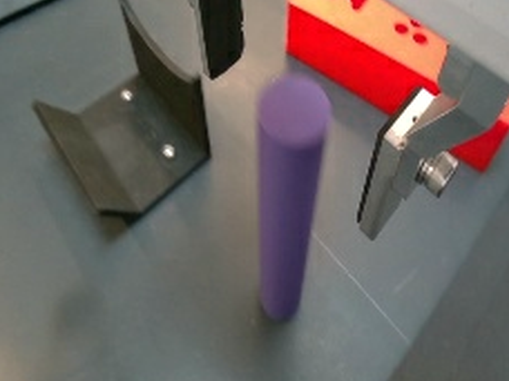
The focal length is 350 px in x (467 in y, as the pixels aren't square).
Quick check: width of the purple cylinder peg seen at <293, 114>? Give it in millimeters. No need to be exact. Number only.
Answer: 27
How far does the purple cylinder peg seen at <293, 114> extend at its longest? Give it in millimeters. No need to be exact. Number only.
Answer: 141
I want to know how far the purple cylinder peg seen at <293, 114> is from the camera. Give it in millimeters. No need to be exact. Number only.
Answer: 150
